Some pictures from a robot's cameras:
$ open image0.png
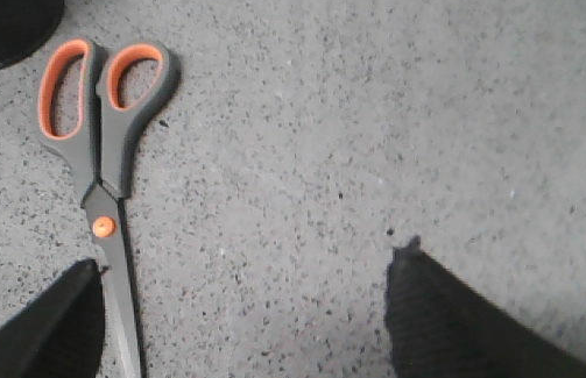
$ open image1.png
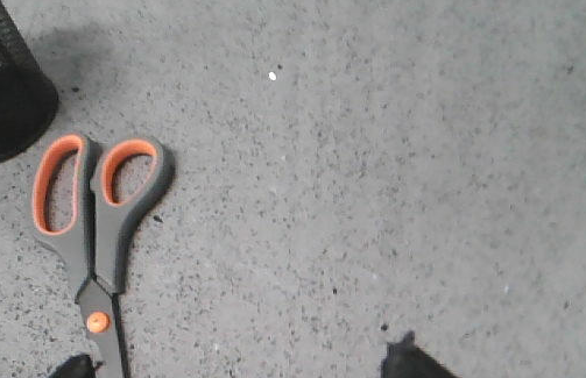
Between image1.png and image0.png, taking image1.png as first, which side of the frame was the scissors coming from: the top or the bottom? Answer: the bottom
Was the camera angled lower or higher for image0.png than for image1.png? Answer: lower
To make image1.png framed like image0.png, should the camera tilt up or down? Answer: down
